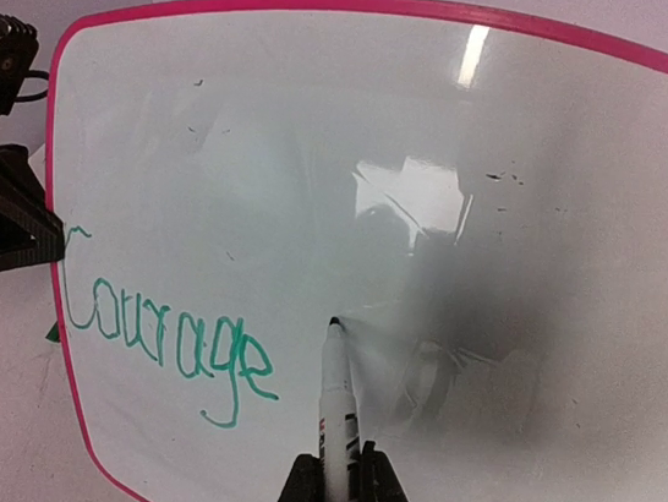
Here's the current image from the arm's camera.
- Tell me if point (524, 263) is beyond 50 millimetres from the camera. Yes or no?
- Yes.
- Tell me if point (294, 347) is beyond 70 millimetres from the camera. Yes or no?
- Yes.
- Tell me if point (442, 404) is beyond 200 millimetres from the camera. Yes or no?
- No.
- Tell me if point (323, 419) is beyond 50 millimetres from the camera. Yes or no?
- Yes.
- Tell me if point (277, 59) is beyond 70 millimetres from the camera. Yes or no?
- Yes.
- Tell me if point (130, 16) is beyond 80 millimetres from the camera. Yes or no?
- Yes.
